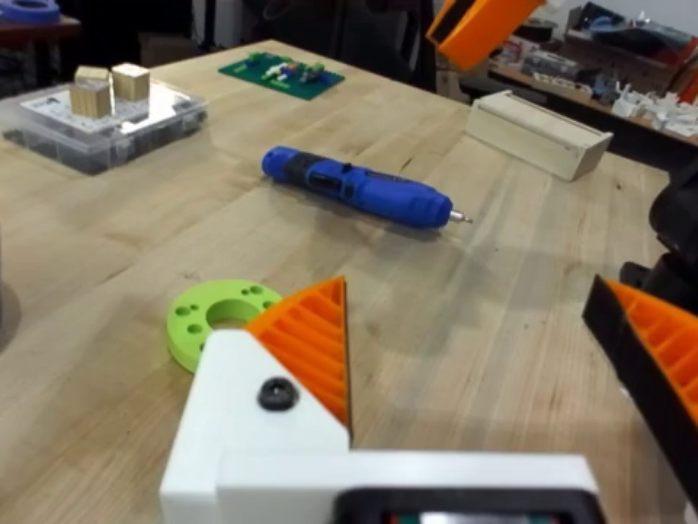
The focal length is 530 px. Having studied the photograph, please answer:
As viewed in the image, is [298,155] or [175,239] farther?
[298,155]

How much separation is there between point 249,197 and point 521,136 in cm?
41.9

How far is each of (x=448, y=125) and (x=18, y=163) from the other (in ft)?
1.893

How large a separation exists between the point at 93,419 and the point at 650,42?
215.0 centimetres

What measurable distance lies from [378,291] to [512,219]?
238 mm

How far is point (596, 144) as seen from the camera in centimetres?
73.6

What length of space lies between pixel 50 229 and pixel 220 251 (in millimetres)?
137

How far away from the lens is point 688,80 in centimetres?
192.0

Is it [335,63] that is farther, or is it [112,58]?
[112,58]

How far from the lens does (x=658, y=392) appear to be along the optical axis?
131 mm

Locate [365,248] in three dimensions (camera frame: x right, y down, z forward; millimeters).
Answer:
(16, -13, 505)

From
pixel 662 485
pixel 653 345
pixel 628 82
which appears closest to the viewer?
pixel 653 345

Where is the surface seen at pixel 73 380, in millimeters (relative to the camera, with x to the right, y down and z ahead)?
(-169, 73, 323)

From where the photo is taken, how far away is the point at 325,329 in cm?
14.5

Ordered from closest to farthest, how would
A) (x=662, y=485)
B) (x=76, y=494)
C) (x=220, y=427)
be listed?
(x=220, y=427) < (x=76, y=494) < (x=662, y=485)

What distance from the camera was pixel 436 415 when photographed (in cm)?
35.8

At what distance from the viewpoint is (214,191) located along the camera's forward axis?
0.534 m

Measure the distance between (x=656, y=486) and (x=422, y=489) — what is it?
338 mm

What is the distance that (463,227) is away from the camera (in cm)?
57.3

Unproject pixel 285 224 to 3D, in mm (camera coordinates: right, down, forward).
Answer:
(-61, -36, 511)

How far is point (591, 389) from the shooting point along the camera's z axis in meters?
0.408

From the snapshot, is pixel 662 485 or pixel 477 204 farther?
pixel 477 204

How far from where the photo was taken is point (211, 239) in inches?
18.40
